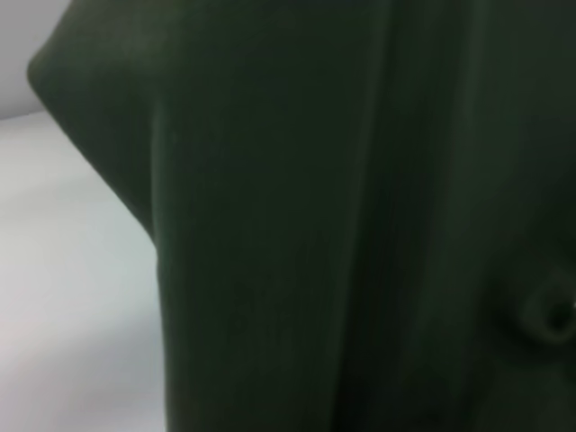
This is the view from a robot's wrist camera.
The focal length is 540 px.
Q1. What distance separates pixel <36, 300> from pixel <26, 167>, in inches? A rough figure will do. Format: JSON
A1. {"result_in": 9}

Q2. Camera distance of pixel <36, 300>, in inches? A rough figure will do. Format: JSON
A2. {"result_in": 14}

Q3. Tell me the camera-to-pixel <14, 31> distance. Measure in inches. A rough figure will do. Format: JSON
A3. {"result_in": 26}

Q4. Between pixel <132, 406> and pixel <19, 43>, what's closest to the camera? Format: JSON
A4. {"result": "pixel <132, 406>"}

